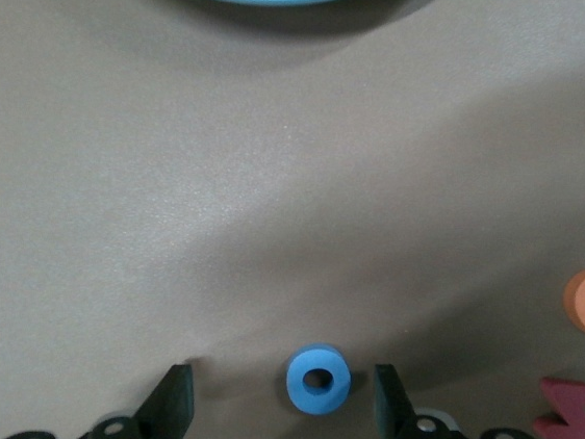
[request] Do you think the spot at (74,43) or the spot at (392,381) is closer to the camera? Tell me briefly.
[reply] It's the spot at (392,381).
[request] Less than 7 cm between the lens and the spot at (339,256)?
[reply] No
[request] Depth reading at the spot at (550,68)? Tell me briefly.
[reply] It's about 16.5 cm away.
[request] Give the depth of the spot at (225,67) relative to the camera. Tell me briefly.
[reply] Roughly 16.4 cm from the viewpoint.
[request] Depth reading at the spot at (484,406)? Tell me briefly.
[reply] Around 16.0 cm.
[request] Please tell me the depth of the spot at (501,96) as seen from the camera. Tell me briefly.
[reply] 16.4 cm or so.
[request] How distant is the spot at (392,381) from the spot at (484,406)? Tell me briefly.
[reply] Around 5.5 cm, point to point.
[request] How far apart are the spot at (550,68) and the spot at (225,67) in real space, point to point? Tell me briefly.
[reply] 13.5 cm or so.
